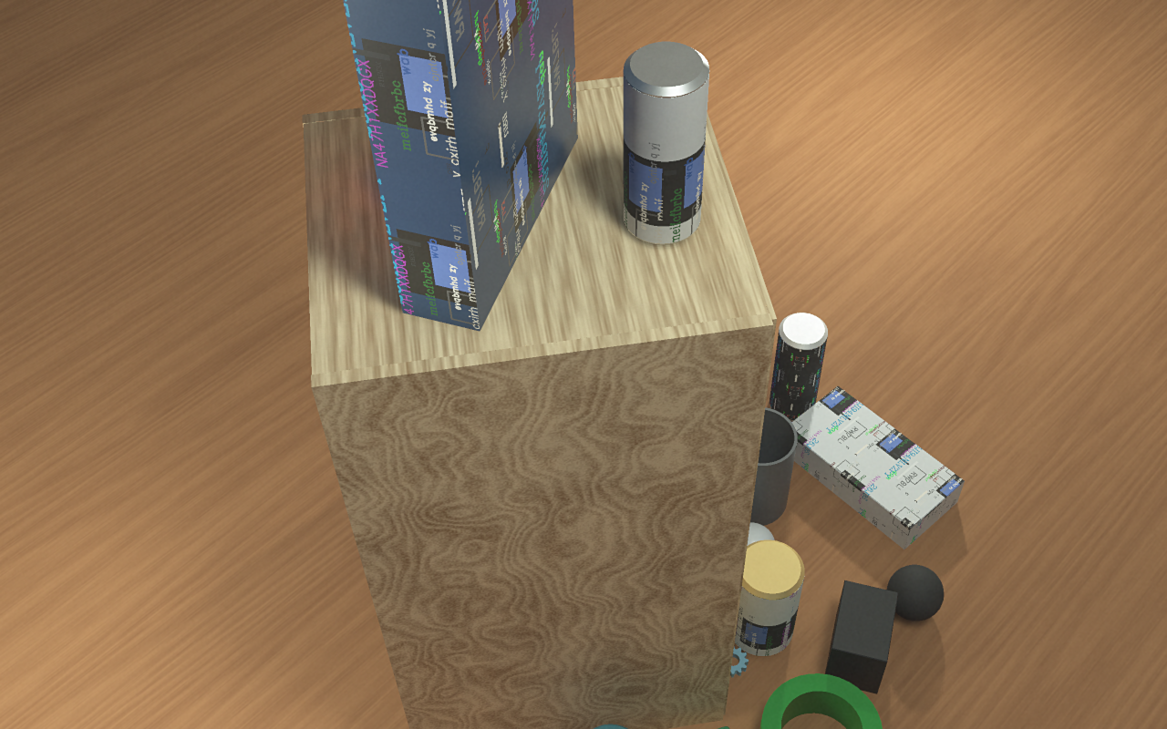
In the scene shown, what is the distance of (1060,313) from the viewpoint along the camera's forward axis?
1.637 metres

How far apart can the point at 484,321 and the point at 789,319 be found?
0.663m

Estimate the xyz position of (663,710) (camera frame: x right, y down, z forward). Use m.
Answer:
(0.076, 0.329, 1.270)

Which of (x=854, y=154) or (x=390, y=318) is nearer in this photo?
(x=390, y=318)

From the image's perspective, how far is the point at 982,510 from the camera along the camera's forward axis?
1456 mm

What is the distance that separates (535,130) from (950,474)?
29.69 inches

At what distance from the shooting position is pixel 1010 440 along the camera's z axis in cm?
151.5

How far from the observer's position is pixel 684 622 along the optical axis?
114.5cm

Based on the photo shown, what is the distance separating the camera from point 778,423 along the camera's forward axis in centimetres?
141.5

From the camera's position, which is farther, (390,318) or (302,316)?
(302,316)

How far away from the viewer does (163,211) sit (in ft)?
5.875

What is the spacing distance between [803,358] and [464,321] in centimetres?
67.1

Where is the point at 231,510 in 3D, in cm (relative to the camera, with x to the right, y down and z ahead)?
(-39.0, 16.2, 147.9)

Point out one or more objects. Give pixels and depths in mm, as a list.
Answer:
- can (769, 598): 1259 mm

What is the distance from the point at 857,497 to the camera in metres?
1.442

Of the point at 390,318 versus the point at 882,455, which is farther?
the point at 882,455

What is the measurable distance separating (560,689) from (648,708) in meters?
0.106

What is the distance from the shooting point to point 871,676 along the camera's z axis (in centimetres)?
129.8
